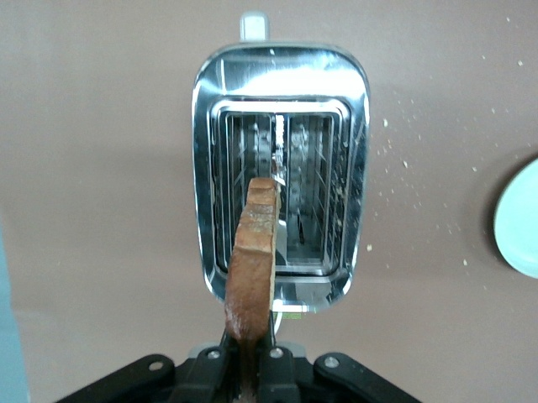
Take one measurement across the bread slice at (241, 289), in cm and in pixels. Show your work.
Real size ≈ 1.8 cm
Edges: (225, 288), (272, 291)
Apparent size = √((272 - 225)² + (291 - 288)²) = 47 px
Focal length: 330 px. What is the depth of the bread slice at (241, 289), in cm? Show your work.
Distance = focal length × real size / apparent size = 330 × 1.8 / 47 = 12.6 cm
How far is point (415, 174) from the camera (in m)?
0.460
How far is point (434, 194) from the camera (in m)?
0.468
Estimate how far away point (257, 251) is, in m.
0.134
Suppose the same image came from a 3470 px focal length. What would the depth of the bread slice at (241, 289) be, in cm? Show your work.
Distance = focal length × real size / apparent size = 3470 × 1.8 / 47 = 132.9 cm
